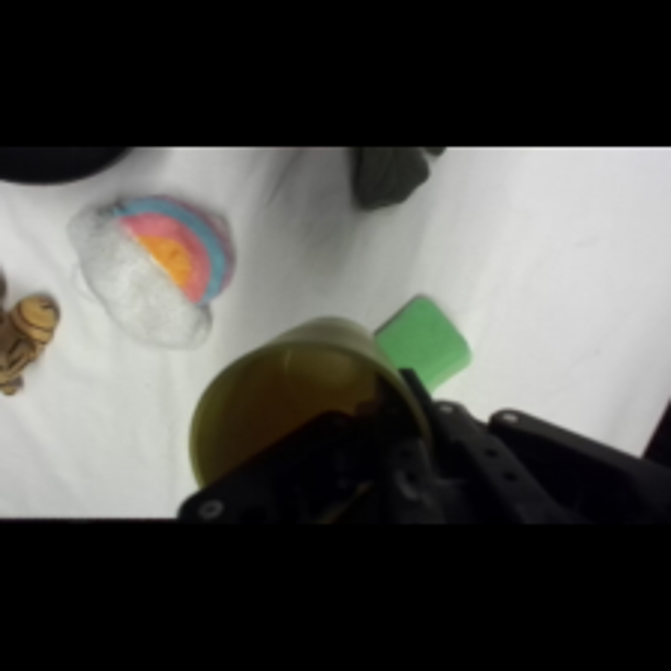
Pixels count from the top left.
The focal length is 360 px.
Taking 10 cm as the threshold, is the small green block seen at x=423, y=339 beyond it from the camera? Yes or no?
Yes.
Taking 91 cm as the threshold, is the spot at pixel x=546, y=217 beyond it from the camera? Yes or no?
No.
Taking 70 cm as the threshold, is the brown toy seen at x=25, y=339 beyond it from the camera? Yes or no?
No.
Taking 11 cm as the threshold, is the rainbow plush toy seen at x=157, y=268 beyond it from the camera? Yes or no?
Yes.
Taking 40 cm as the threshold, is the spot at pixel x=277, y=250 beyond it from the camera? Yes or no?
No.
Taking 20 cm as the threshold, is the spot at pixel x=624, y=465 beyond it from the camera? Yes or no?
No.
